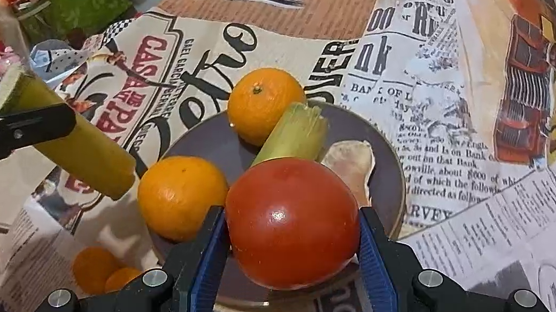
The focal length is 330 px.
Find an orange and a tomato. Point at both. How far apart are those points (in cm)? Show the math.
Orange: pixel (261, 96), depth ≈ 25.4 cm
Tomato: pixel (291, 214), depth ≈ 9.4 cm
Difference across the image ≈ 5.7 cm
Depth difference = 25.4 - 9.4 = 16.0 cm
Total distance = √(difference across the image² + depth difference²) = √(5.7² + 16.0²) = 17.0 cm
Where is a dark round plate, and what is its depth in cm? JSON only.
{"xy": [211, 140], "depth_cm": 28.4}
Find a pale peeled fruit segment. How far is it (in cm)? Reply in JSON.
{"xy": [350, 161], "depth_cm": 23.7}
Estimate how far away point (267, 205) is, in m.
0.10
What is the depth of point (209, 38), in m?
0.42
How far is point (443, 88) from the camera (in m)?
0.29
